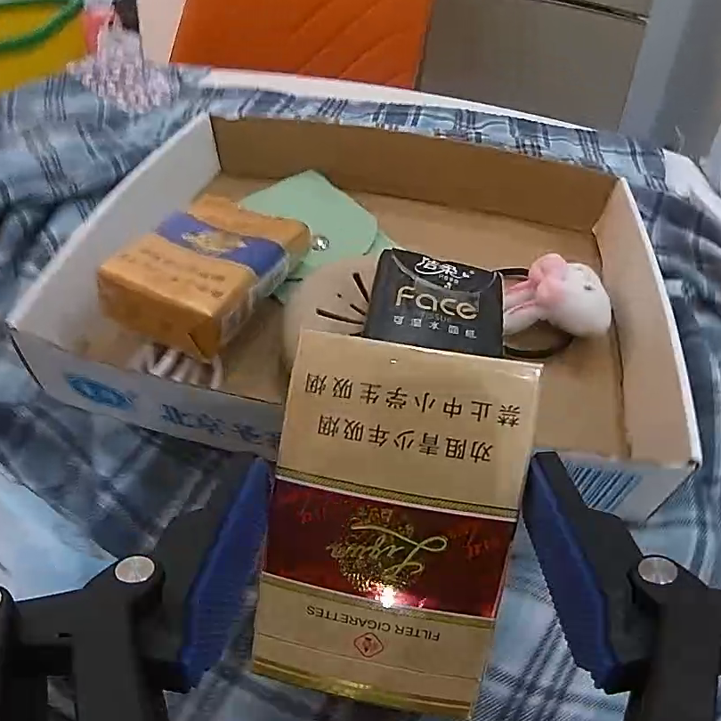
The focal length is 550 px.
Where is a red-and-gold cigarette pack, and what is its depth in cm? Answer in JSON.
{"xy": [398, 523], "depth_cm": 11.1}
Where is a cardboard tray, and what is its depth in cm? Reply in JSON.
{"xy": [655, 290], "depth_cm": 20.8}
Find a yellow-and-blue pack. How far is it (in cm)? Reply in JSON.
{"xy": [201, 282], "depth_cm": 18.4}
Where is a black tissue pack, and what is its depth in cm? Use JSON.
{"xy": [434, 303], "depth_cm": 18.9}
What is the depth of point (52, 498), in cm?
16.4
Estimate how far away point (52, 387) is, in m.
0.181
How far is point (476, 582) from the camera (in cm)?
10.9
